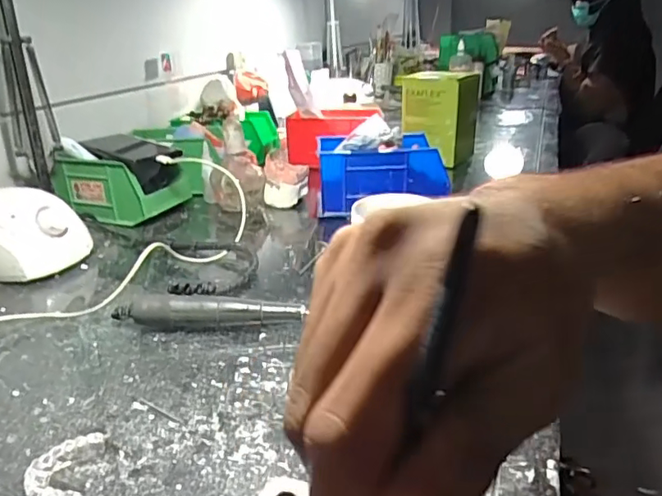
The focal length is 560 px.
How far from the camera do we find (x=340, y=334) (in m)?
0.136

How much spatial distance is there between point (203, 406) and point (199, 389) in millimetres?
20

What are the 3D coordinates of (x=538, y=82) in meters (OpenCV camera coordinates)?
(0.687, -0.550, 1.912)

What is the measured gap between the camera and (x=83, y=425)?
1.183ft

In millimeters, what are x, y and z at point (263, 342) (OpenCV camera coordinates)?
(-56, 78, 458)

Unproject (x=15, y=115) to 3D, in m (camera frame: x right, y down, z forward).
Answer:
(-0.381, -0.160, 0.657)

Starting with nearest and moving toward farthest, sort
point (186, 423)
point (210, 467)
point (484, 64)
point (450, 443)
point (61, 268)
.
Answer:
1. point (450, 443)
2. point (210, 467)
3. point (186, 423)
4. point (61, 268)
5. point (484, 64)

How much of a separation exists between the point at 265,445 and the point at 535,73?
1936 millimetres

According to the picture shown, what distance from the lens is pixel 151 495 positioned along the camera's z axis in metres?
0.306

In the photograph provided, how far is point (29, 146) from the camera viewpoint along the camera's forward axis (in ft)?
2.151

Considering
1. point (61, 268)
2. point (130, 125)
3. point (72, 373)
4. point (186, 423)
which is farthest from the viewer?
point (130, 125)

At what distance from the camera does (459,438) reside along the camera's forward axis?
12.3cm

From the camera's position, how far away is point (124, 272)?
0.604 metres

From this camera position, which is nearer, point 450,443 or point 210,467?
point 450,443

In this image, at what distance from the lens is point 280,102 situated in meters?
1.469

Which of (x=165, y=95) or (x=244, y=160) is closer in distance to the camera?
(x=244, y=160)

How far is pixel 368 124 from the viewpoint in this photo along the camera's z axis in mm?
735

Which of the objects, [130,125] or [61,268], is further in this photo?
[130,125]

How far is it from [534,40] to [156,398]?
6.521ft

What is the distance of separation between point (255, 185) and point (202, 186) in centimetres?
11.2

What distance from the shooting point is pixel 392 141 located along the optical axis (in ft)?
2.357

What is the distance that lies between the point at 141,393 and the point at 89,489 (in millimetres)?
90

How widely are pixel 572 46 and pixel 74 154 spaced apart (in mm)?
1904
